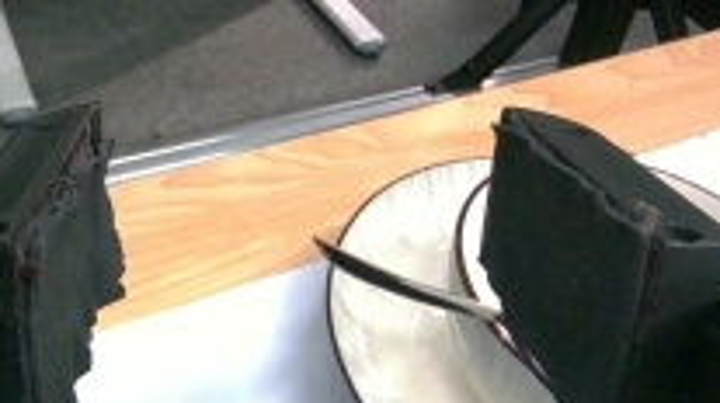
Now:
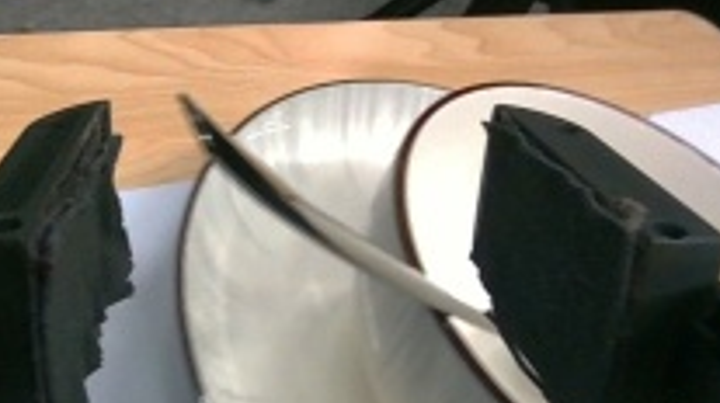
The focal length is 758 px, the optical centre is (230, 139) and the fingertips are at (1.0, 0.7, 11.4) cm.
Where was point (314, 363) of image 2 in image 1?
[435, 374]
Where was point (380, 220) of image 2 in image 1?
[451, 267]
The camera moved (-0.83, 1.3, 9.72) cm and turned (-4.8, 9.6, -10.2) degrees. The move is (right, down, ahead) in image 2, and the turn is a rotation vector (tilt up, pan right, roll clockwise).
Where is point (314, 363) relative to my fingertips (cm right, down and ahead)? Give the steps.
Same point in image 1: (435, 374)
Lens distortion: small
Corrected for the turn = (435, 374) rotated by (4.8, -9.6, 10.2) degrees = (264, 321)
Parallax in x = 264 − 314 = -50 px
Pixels from centre = 264 − 230 = 34 px
Depth = (focal length × move right − pixels from centre × move ahead) ÷ parallax = (758 × (-0.83) − 34 × 9.72) ÷ (-50) = (-629.14 − 330.48) ÷ (-50) = -959.62 ÷ (-50) = 19.2 cm
Right of the camera = (x − centre x) × depth ÷ focal length = (314 − 230) × 19.2 ÷ 758 = 2.1 cm
Down from the camera = (y − centre y) × depth ÷ focal length = (363 − 139) × 19.2 ÷ 758 = 5.7 cm
Offset = (right, down, depth) − fingertips = (2.1, 5.7, 19.2) − (1.0, 0.7, 11.4) = (1.1, 5.0, 7.8) cm
Between the fingers? no
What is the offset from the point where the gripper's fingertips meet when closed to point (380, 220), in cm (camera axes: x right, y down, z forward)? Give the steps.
Same point in image 1: (451, 267)
Lens distortion: small
Corrected for the turn = (451, 267) rotated by (4.8, -9.6, 10.2) degrees = (298, 224)
Parallax in x = 298 − 380 = -82 px
Pixels from centre = 298 − 230 = 68 px
Depth = (focal length × move right − pixels from centre × move ahead) ÷ parallax = (758 × (-0.83) − 68 × 9.72) ÷ (-82) = (-629.14 − 660.96) ÷ (-82) = -1290.1 ÷ (-82) = 15.7 cm
Right of the camera = (x − centre x) × depth ÷ focal length = (380 − 230) × 15.7 ÷ 758 = 3.1 cm
Down from the camera = (y − centre y) × depth ÷ focal length = (220 − 139) × 15.7 ÷ 758 = 1.7 cm
Offset = (right, down, depth) − fingertips = (3.1, 1.7, 15.7) − (1.0, 0.7, 11.4) = (2.1, 1.0, 4.3) cm
Between the fingers? no
